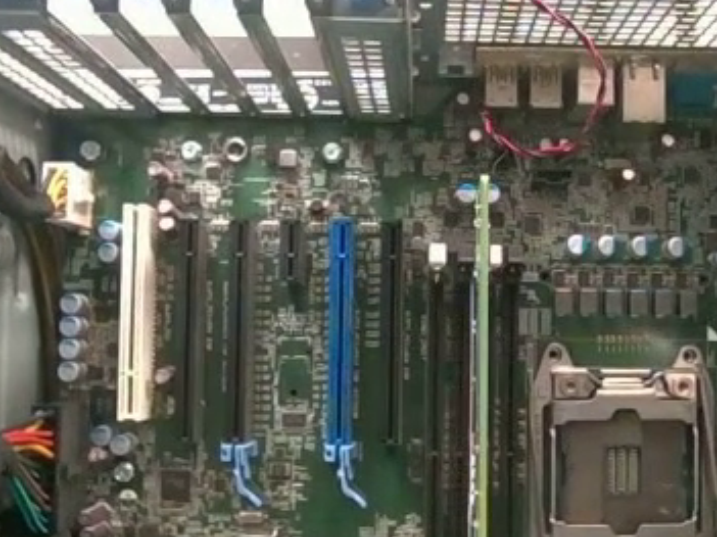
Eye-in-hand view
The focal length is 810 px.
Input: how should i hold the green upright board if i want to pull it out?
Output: by its edges, after releasing any clips
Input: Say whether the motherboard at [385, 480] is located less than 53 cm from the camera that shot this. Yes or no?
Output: Yes.
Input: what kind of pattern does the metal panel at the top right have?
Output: a grid of small holes
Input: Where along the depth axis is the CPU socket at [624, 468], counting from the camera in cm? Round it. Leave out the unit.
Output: 32
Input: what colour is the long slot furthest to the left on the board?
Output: it's a creamy white.
